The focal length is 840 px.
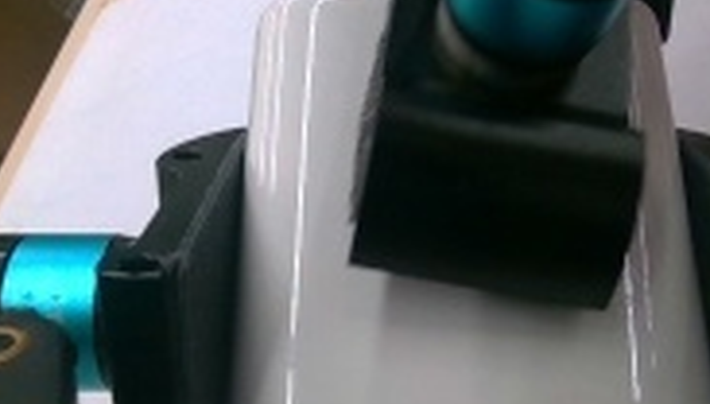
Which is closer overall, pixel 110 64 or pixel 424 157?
pixel 424 157

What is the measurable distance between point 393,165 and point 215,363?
28mm

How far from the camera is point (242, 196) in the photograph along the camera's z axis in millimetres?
96

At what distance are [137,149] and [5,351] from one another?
387 mm

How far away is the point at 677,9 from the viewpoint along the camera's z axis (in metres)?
0.26

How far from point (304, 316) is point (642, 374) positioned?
0.112 feet

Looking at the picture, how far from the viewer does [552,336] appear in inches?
3.31

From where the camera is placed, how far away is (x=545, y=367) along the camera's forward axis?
0.08 m

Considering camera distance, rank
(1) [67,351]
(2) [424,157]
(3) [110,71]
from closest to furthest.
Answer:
(1) [67,351] < (2) [424,157] < (3) [110,71]

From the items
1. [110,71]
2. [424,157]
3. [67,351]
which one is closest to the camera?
[67,351]

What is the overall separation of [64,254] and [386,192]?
1.31 inches

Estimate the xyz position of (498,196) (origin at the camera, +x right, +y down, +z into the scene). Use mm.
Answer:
(14, -1, 83)

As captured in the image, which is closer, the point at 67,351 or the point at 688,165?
the point at 67,351

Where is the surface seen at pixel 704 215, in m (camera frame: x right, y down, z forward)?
(0.038, 0.001, 0.091)

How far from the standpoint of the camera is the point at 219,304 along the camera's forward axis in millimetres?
85

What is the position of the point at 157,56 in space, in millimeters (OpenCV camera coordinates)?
(-119, -88, 508)

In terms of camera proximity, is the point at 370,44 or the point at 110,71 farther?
the point at 110,71

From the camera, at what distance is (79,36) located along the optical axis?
677 mm

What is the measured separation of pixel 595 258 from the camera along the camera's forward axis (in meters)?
0.08

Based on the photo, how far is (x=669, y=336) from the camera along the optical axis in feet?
0.28

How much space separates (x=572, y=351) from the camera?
8.4 cm

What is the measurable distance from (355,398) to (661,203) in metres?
0.04

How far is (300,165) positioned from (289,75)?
0.01 m
